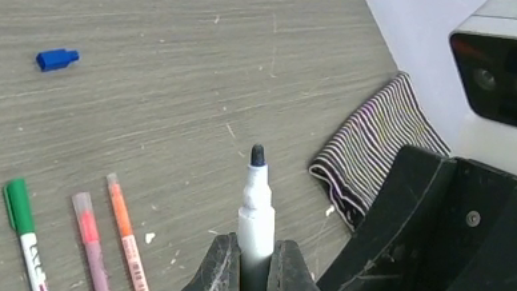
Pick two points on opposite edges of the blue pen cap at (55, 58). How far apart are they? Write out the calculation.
Physical span ≈ 3.6 cm
Endpoints: (36, 62), (79, 55)
Span in the image = √((79 - 36)² + (62 - 55)²) = 44 px
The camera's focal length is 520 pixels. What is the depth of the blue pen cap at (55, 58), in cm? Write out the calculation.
Distance = focal length × physical span / span in the image = 520 × 3.6 / 44 = 42.5 cm
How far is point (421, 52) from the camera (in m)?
0.83
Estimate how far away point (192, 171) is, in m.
0.49
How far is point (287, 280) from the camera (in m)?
0.11
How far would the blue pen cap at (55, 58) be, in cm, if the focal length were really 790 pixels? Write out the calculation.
Distance = focal length × physical span / span in the image = 790 × 3.6 / 44 = 64.6 cm
